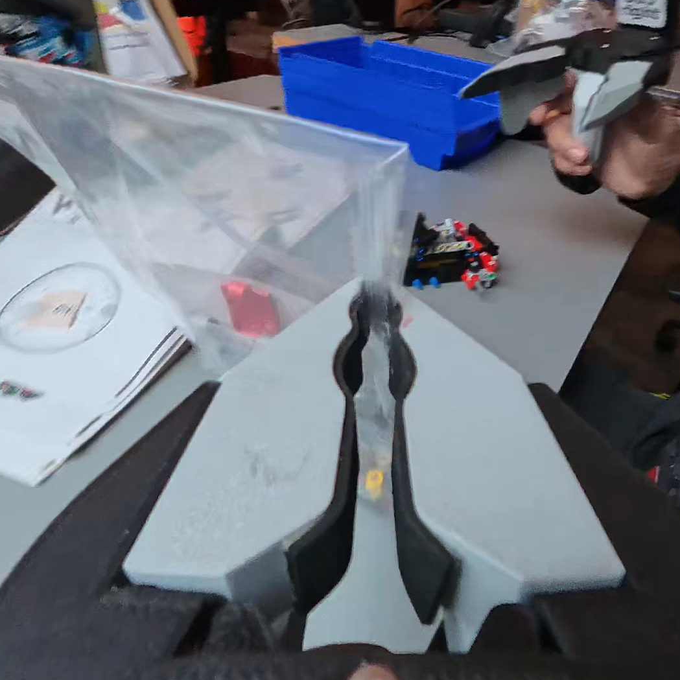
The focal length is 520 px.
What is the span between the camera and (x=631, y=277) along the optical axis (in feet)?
6.018

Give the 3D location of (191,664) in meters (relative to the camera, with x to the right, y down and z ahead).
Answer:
(-0.014, 0.032, 0.054)

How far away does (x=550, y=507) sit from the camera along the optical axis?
7.1 centimetres

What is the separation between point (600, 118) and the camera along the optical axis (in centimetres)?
33.2

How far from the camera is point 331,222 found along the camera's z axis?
0.138 m

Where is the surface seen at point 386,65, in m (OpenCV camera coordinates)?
(0.082, -0.458, 0.857)

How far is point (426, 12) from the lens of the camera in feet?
4.060

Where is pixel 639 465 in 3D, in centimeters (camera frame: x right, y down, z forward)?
(23.7, 9.7, 39.2)

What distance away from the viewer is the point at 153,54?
0.659m

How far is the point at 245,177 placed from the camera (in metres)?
0.146

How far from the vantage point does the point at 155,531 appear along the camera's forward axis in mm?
72

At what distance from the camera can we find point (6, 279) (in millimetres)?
428
